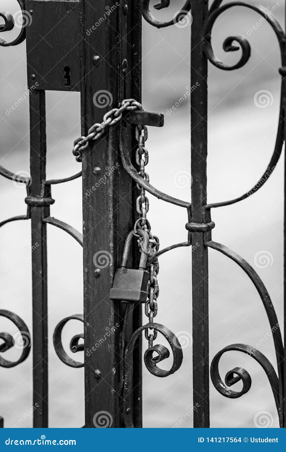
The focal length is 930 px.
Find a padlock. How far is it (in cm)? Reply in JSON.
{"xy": [132, 277], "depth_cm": 118.1}
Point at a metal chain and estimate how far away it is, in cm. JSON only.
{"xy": [141, 198], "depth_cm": 119.2}
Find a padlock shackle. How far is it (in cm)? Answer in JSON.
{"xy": [143, 251], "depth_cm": 118.0}
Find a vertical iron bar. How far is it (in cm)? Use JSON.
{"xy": [38, 260], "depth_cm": 128.9}
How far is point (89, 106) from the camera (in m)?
1.17
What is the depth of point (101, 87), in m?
1.15
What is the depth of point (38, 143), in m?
1.25
